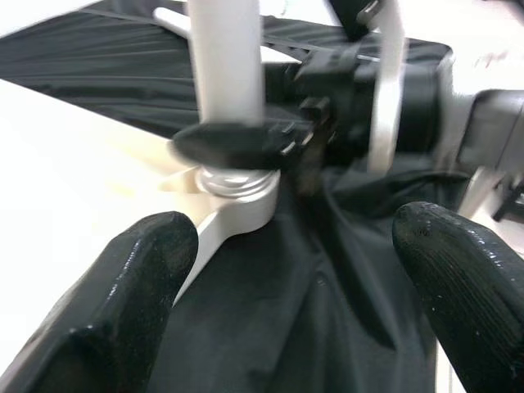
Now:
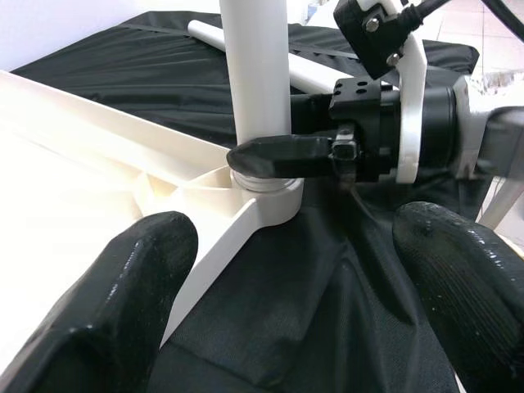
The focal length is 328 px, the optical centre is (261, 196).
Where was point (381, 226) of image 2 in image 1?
[358, 235]
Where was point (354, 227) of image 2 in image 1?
[330, 236]
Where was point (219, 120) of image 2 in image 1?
[185, 116]
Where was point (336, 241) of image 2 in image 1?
[312, 253]
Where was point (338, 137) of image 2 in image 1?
moved
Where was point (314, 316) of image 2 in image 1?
[288, 339]
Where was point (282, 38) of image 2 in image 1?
[251, 26]
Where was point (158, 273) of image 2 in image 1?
on the gripper
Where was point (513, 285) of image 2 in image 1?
on the gripper
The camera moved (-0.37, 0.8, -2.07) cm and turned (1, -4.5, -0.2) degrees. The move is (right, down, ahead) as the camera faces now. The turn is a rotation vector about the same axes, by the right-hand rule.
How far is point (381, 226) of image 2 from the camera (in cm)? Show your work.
Same point in image 1: (358, 235)
Lens distortion: small
Without the rotation = (358, 235) rotated by (-1, 4.5, 0.2) degrees = (387, 242)
Shift in y = 242 − 226 = 16 px
Pixels from centre = 242 − 196 = 46 px
Depth = (focal length × move down − pixels from centre × move ahead) ÷ shift = (328 × 0.8 − 46 × (-2.07)) ÷ 16 = (262.4 − (-95.22)) ÷ 16 = 357.62 ÷ 16 = 22.4 cm
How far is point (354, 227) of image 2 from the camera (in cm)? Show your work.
Same point in image 1: (330, 236)
Lens distortion: small
Without the rotation = (330, 236) rotated by (-1, 4.5, 0.2) degrees = (357, 243)
Shift in y = 243 − 227 = 16 px
Pixels from centre = 243 − 196 = 47 px
Depth = (focal length × move down − pixels from centre × move ahead) ÷ shift = (328 × 0.8 − 47 × (-2.07)) ÷ 16 = (262.4 − (-97.29)) ÷ 16 = 359.69 ÷ 16 = 22.5 cm
